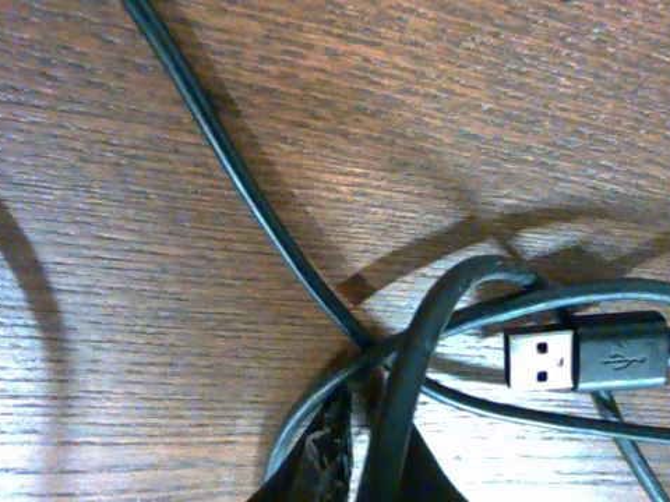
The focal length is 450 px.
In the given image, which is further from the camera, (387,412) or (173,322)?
(173,322)

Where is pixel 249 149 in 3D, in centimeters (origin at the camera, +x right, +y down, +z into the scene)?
(-1.4, -1.7, 7.7)

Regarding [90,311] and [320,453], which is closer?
[320,453]

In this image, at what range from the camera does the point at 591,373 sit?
0.276ft

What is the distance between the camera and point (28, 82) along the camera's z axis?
7.2 centimetres

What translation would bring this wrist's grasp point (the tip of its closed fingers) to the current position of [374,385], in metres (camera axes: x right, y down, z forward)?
(0.002, -0.006, 0.000)

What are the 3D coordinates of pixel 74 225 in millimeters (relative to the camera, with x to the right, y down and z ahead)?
(-44, -4, 80)

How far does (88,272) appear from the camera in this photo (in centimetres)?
8.3

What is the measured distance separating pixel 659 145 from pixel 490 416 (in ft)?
0.217

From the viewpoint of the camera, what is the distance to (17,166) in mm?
76

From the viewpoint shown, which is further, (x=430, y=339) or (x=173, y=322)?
(x=173, y=322)

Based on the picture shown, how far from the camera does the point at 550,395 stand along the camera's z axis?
0.331ft

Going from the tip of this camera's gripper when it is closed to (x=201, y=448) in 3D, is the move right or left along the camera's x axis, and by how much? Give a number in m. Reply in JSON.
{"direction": "left", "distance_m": 0.035}

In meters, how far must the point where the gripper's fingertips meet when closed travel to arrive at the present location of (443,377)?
0.018

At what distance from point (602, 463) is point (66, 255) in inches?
5.12

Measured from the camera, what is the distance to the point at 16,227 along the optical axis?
0.079 meters

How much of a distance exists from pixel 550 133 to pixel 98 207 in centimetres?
8.0

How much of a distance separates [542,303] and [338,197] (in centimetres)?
4.5

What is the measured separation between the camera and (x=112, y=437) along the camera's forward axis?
0.095 metres

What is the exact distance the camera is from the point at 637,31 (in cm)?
7.5

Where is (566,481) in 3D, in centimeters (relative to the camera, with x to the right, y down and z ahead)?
(5.9, 6.0, 11.1)

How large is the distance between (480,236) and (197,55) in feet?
0.192

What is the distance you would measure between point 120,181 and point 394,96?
4.8 cm

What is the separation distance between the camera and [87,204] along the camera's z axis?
0.258 ft
